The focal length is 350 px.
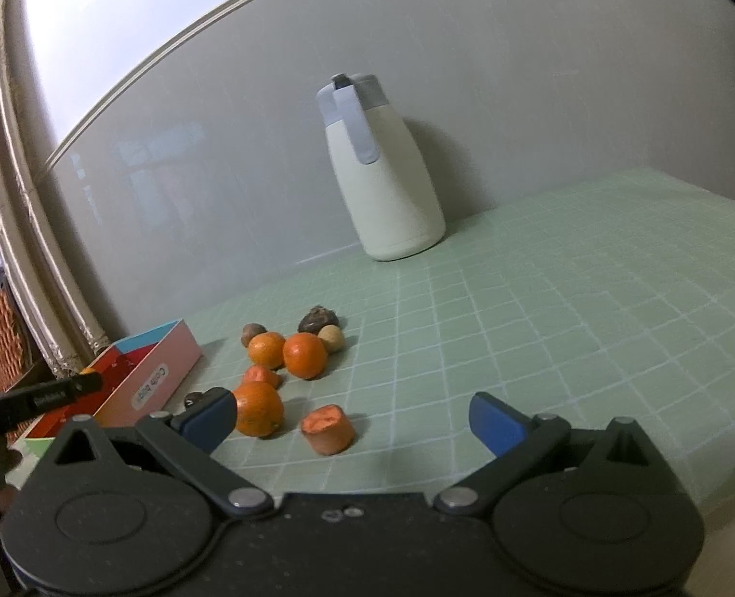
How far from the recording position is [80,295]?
2.343 ft

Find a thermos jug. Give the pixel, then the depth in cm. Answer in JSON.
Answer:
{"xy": [383, 175], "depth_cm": 44.3}

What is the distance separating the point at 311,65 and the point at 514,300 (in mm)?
499

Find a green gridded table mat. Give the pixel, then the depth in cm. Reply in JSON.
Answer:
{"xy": [557, 296], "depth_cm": 27.2}

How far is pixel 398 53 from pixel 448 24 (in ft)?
0.335

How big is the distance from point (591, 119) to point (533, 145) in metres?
0.131

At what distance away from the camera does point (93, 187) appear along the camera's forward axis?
0.643 metres

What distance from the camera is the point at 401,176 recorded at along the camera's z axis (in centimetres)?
44.8

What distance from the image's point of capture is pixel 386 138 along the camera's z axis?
0.429 metres

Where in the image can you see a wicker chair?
[2, 338]

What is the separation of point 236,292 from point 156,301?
23.4 centimetres

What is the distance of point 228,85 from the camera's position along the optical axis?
20.97 inches

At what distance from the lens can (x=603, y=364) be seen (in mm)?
183

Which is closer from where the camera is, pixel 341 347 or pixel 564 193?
pixel 341 347

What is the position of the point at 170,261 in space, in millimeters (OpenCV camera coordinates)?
(-427, -84, 695)

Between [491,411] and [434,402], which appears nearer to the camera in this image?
[491,411]

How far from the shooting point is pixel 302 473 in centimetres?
19.8

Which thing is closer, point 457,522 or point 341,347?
point 457,522

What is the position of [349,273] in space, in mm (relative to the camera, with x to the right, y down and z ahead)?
(-26, -37, 531)

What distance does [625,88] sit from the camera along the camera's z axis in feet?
1.426
